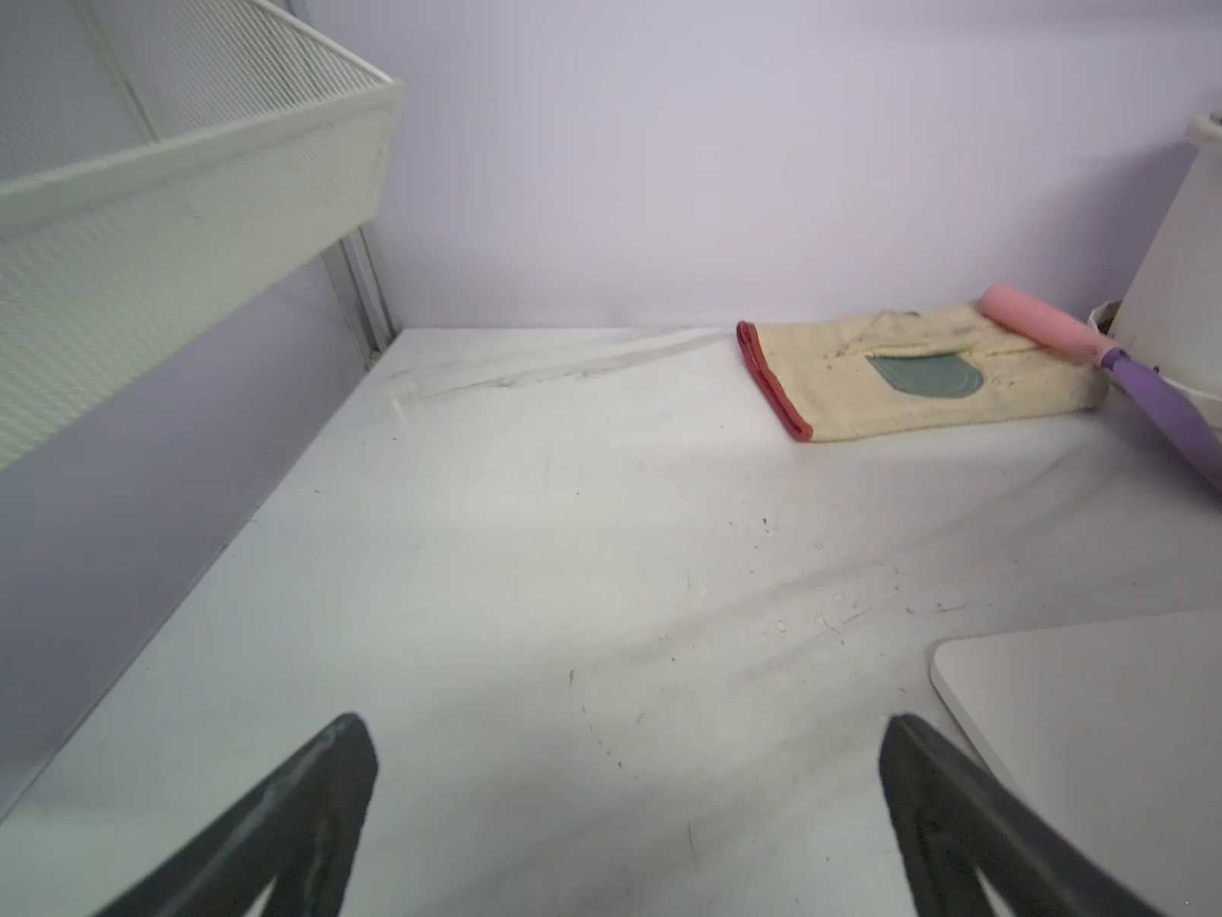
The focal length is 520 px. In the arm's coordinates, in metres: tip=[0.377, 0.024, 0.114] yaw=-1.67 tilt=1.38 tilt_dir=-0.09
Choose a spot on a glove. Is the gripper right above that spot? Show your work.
Glove: pixel (922, 380)
Spot straight below the gripper: (650, 912)
Gap right in the image ≈ 0.201 m
Gap up in the image ≈ 0.272 m
Image right, in the arm's axes = (cos(yaw), sin(yaw)) = (cos(-1.67), sin(-1.67)) = (-0.099, -0.995)
Image up, in the arm's axes = (-sin(yaw), cos(yaw)) = (0.995, -0.099)
Move = gap right × image right + gap up × image up = 0.201 × (-0.099, -0.995) + 0.272 × (0.995, -0.099) = (0.251, -0.227) m
Target = tip + move = (0.377, 0.024) + (0.251, -0.227) = (0.628, -0.203) m
Distance to move = √(0.251² + (-0.227)²) = 0.338 m
Lined up (within 0.02 m)? 0.338 ≥ 0.02, so no
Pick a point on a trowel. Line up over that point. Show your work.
Trowel: pixel (1175, 414)
Spot straight below the gripper: (650, 912)
Gap right in the image ≈ 0.302 m
Gap up in the image ≈ 0.196 m
Image right, in the arm's axes = (cos(yaw), sin(yaw)) = (cos(-1.67), sin(-1.67)) = (-0.099, -0.995)
Image up, in the arm's axes = (-sin(yaw), cos(yaw)) = (0.995, -0.099)
Move = gap right × image right + gap up × image up = 0.302 × (-0.099, -0.995) + 0.196 × (0.995, -0.099) = (0.165, -0.320) m
Target = tip + move = (0.377, 0.024) + (0.165, -0.320) = (0.542, -0.296) m
Distance to move = √(0.165² + (-0.320)²) = 0.360 m
Lined up already (within 0.02 m)? 0.360 ≥ 0.02, so no
